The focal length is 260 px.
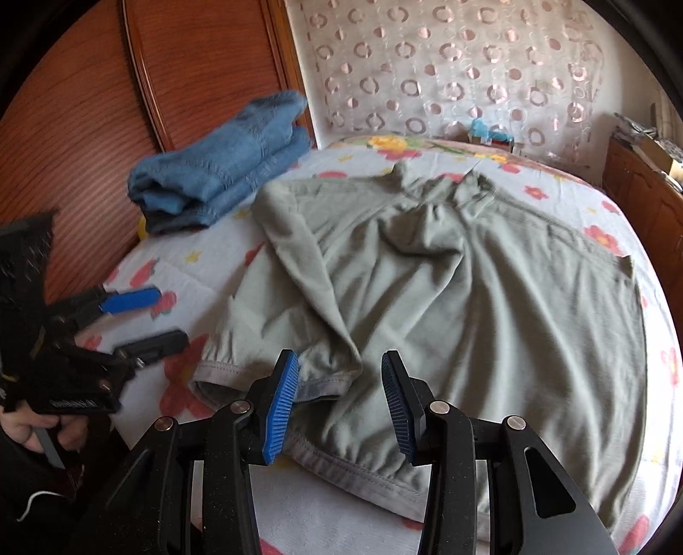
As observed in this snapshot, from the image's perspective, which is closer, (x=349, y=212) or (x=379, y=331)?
(x=379, y=331)

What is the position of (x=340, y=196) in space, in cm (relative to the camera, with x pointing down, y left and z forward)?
(-11.5, -0.3, 30.9)

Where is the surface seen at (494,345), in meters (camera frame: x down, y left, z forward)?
(0.033, -0.098, 0.148)

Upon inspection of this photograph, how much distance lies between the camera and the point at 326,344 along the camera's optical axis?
0.17 metres

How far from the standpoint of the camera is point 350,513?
103mm

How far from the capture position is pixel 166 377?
0.572 ft

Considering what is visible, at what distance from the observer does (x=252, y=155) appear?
1.244ft

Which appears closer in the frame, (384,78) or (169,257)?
(169,257)

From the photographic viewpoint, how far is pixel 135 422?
147 millimetres

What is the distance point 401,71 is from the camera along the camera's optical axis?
1.38m

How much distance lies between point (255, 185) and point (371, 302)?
0.33m

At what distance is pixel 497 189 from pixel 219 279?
12.97 inches

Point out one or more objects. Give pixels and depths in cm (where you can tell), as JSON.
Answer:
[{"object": "wooden headboard", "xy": [191, 77]}, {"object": "pants", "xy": [222, 162], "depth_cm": 33.8}]

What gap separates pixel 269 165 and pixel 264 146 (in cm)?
3.6

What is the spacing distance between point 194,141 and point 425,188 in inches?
35.90

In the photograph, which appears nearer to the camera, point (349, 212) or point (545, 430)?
point (545, 430)

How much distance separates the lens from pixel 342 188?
325mm

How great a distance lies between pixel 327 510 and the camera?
105 mm
